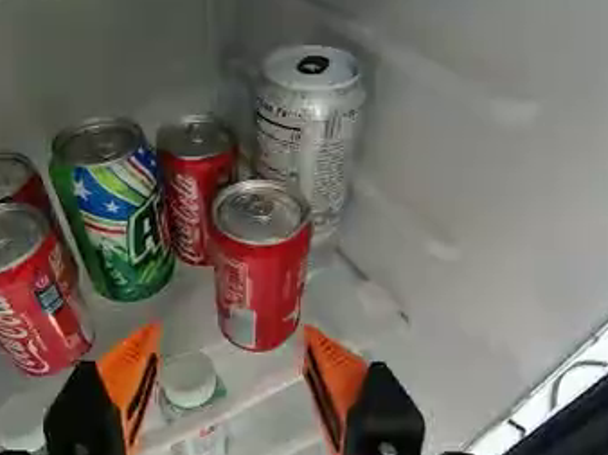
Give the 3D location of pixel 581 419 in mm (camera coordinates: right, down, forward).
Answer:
(142, 100, 238)

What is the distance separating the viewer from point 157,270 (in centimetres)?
28.5

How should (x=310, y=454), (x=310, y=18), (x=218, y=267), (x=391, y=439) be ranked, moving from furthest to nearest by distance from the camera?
(x=310, y=454) → (x=310, y=18) → (x=218, y=267) → (x=391, y=439)

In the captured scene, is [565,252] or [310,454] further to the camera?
[310,454]

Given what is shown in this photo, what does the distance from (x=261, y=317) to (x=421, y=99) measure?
14.8cm

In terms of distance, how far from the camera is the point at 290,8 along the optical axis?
306mm

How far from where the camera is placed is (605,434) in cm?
22.9

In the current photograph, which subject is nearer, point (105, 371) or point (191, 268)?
point (105, 371)

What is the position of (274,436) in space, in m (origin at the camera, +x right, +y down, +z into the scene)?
(-0.029, 0.209, 0.413)

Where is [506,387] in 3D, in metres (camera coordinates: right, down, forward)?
(0.118, 0.096, 0.269)

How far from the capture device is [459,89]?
22.8 cm

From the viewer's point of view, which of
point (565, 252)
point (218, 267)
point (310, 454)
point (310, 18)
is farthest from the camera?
point (310, 454)

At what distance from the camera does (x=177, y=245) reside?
317 millimetres

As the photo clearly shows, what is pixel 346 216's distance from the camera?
13.06 inches

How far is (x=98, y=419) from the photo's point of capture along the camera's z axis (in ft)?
0.370

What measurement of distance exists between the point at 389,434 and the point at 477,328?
0.165 metres

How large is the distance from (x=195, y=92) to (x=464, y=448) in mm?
381

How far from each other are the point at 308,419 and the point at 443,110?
0.328 meters

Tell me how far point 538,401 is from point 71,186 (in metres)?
0.292

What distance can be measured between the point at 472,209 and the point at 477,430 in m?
0.162

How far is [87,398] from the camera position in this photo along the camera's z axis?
0.117m

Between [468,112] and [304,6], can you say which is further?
[304,6]

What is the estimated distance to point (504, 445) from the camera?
0.968 ft
